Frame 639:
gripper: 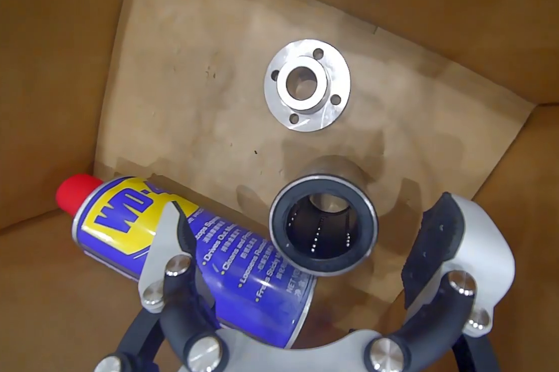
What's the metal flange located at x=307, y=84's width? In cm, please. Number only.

5.4

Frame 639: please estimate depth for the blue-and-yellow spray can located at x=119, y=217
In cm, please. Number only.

14.2

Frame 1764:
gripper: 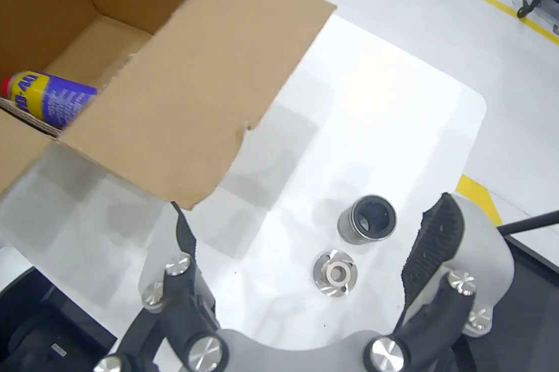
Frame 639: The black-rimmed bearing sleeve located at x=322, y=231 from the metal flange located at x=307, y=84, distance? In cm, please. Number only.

9.3

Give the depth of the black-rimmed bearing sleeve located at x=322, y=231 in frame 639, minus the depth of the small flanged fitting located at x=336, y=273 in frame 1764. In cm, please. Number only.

-15.8

